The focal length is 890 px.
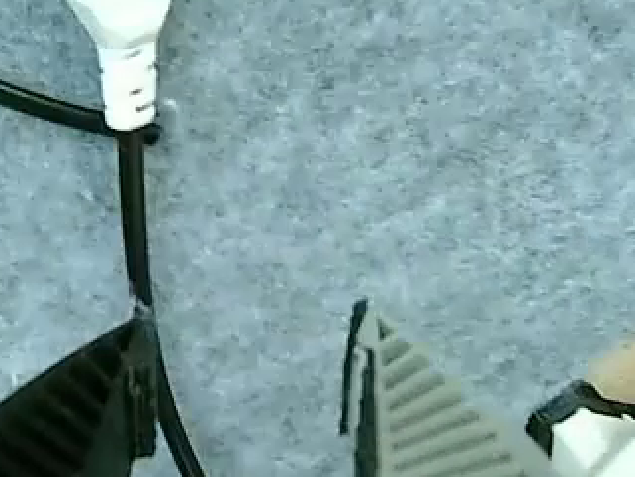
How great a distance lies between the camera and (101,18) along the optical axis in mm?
142

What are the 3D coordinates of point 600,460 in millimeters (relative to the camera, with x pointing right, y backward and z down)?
(68, -230, 54)

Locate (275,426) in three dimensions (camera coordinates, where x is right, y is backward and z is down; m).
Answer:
(-0.010, -0.220, 0.046)

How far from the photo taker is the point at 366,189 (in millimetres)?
190

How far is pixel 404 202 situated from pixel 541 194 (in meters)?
0.032

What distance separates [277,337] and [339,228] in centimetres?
3.0

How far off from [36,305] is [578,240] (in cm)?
12.3

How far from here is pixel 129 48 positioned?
14.9 cm

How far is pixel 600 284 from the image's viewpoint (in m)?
0.223

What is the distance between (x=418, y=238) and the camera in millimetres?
202

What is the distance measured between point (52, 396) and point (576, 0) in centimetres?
12.9

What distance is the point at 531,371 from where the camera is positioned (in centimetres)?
23.4

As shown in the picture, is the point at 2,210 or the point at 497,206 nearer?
the point at 2,210

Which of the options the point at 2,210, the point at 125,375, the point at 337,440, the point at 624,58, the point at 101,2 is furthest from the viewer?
the point at 337,440

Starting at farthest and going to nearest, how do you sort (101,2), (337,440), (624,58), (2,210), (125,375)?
1. (337,440)
2. (624,58)
3. (2,210)
4. (101,2)
5. (125,375)

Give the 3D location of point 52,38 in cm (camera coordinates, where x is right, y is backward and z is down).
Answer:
(-4.7, -15.4, -3.6)

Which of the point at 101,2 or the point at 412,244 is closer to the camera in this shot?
the point at 101,2

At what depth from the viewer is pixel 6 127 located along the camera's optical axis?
160 millimetres

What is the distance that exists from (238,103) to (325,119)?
0.72 inches

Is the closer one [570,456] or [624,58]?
[624,58]

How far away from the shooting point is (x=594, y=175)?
205 millimetres

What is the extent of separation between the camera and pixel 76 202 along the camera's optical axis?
172mm
